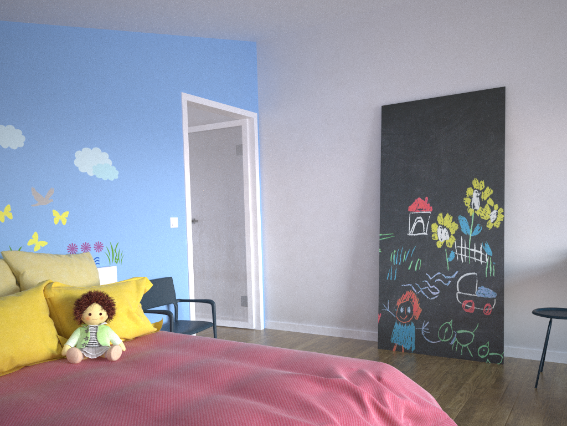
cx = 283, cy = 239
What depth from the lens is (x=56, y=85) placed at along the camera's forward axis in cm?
303

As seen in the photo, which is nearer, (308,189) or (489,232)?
(489,232)

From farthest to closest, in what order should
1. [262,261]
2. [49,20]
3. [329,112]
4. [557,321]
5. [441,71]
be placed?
[262,261] > [329,112] > [441,71] > [557,321] > [49,20]

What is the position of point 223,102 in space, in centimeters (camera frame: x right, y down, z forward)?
(-54, -122, 438)

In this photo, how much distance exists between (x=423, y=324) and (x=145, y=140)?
2552 millimetres

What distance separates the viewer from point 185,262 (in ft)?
13.1

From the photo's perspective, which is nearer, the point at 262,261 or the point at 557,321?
the point at 557,321

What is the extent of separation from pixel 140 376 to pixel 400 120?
9.70 ft

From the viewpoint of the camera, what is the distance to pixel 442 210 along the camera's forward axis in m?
3.80

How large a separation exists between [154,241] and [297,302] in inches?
63.4

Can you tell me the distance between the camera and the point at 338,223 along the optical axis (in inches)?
174

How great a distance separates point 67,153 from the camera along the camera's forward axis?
3.10 metres

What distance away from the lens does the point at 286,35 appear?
4.62 meters

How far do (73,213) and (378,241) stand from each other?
2432mm

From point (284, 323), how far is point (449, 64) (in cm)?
271

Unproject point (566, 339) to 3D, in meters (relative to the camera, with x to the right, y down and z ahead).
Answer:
(2.02, 0.71, 3.50)

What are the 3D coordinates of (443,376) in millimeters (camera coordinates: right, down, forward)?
(1081, 918, 3307)

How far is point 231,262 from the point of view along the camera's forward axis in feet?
16.3

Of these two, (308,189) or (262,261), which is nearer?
(308,189)

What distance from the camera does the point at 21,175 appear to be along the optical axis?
2.85 m

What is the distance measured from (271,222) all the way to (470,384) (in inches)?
94.6

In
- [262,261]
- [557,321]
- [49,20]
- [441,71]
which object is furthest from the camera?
[262,261]

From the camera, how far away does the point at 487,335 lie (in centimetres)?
359
